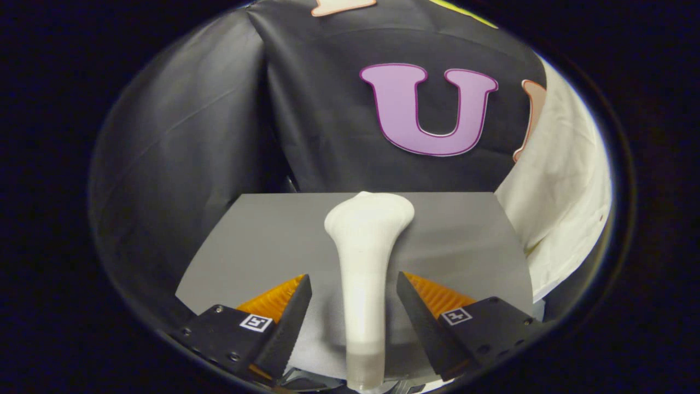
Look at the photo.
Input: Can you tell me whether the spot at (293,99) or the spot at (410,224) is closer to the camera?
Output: The spot at (410,224).
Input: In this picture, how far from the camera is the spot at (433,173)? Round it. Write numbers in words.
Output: Forty-nine centimetres.
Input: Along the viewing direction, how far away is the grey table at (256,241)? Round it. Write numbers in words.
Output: Twenty-five centimetres.
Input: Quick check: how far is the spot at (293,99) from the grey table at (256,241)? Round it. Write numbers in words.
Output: Thirty-seven centimetres.
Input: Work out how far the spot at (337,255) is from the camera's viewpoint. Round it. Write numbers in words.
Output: Twenty-two centimetres.
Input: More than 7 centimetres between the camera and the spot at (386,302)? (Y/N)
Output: Y.
